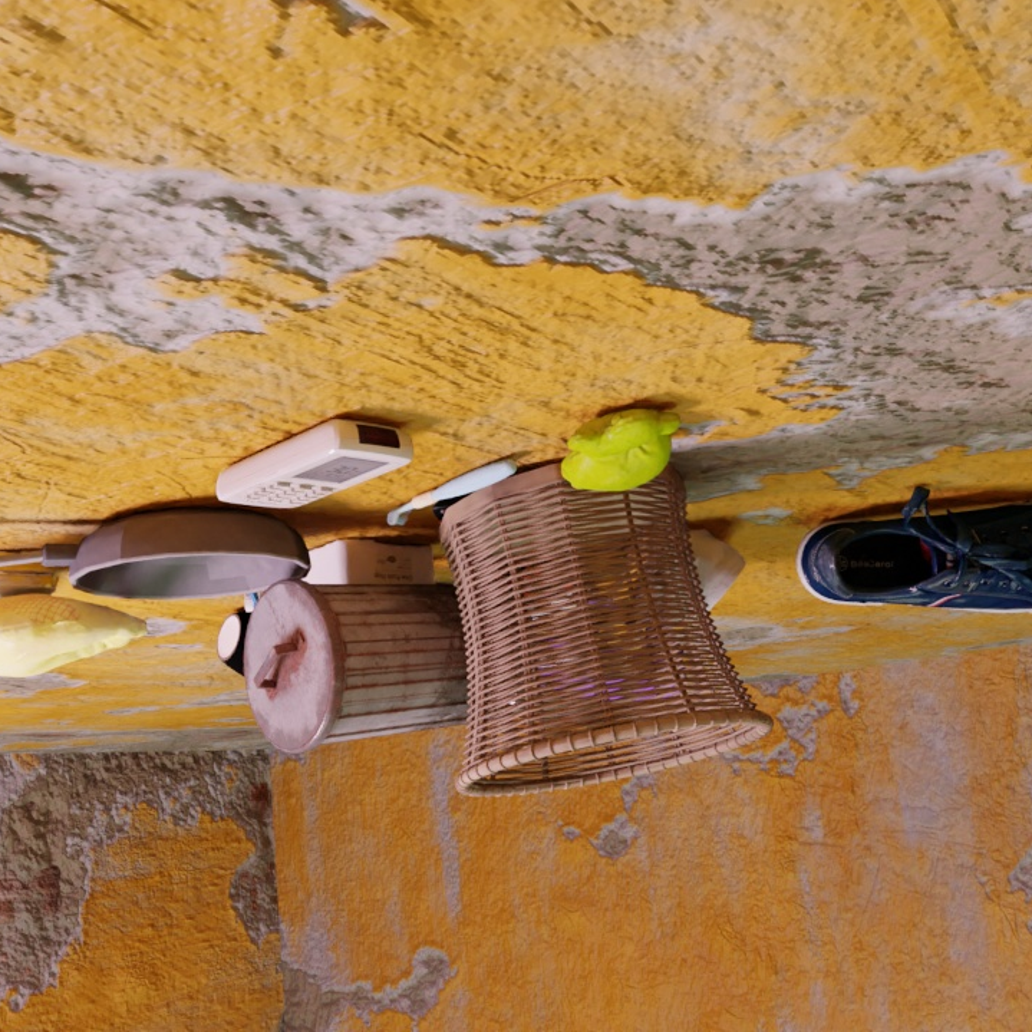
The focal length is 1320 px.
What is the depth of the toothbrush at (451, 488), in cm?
94.0
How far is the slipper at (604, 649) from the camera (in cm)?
119.2
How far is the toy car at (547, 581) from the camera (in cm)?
124.4
